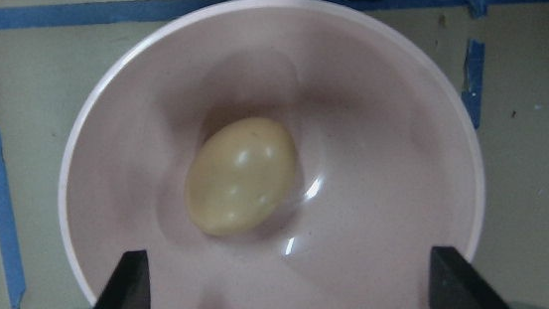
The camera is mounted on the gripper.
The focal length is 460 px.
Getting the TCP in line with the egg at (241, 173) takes 1.6 centimetres to the left and 2.2 centimetres up.
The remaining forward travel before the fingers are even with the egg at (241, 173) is 3.4 centimetres.
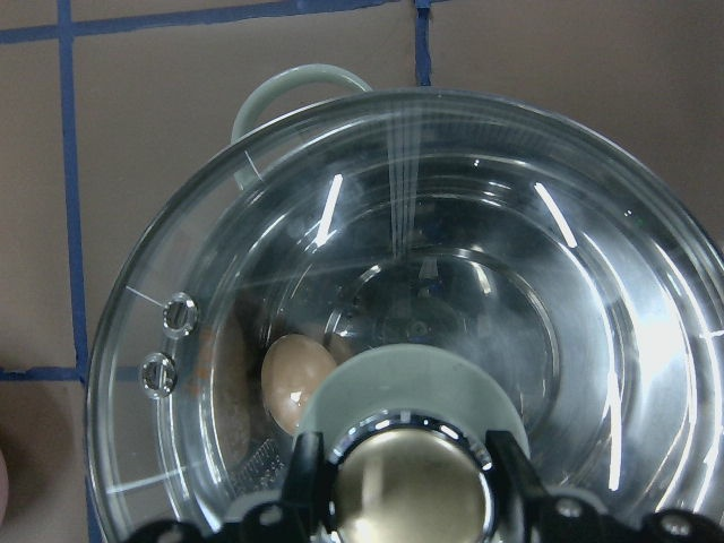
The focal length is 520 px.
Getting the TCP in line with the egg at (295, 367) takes 4.7 centimetres to the left and 0.1 centimetres up.
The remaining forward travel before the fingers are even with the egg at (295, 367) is 10.5 centimetres.
